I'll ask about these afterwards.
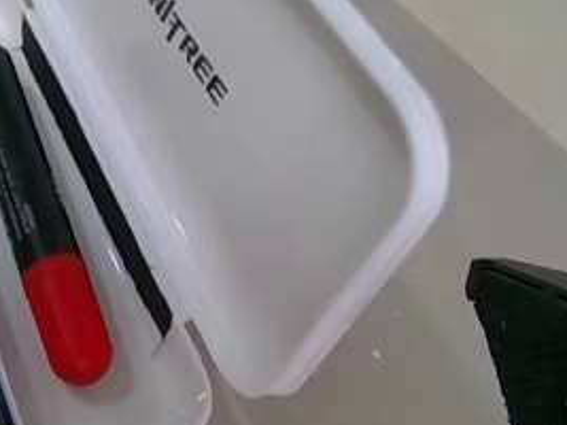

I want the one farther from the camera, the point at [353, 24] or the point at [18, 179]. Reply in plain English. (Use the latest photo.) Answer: Farther: the point at [18, 179]
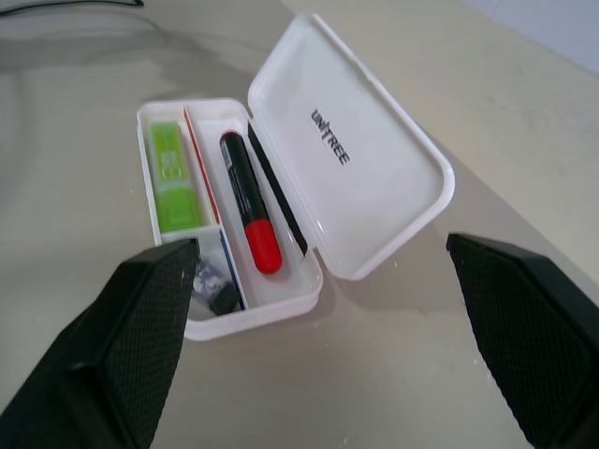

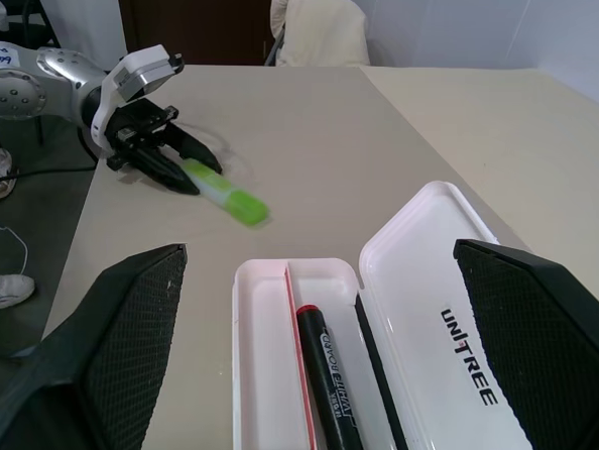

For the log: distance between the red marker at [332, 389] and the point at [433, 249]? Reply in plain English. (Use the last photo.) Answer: Best guess: 102 mm.
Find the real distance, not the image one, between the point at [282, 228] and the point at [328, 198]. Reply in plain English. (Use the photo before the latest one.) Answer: About 46 mm apart.
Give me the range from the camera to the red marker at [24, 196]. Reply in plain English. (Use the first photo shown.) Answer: The camera is 237 mm from the red marker at [24, 196].
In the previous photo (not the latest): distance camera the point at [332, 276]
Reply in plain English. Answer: The camera is 238 mm from the point at [332, 276].
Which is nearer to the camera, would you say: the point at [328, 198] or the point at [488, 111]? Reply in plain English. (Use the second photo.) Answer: Looks like the point at [328, 198].
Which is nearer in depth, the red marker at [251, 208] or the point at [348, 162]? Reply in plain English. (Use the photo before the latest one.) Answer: The point at [348, 162], I think.
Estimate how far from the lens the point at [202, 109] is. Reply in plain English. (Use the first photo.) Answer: Close to 226 mm.
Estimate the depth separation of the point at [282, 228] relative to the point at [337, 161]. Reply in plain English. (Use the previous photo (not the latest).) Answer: The point at [282, 228] is farther by 36 mm.
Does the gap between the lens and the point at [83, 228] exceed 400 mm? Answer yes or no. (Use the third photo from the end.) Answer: no
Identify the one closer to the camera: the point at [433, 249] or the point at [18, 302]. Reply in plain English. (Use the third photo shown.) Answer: Looks like the point at [433, 249].
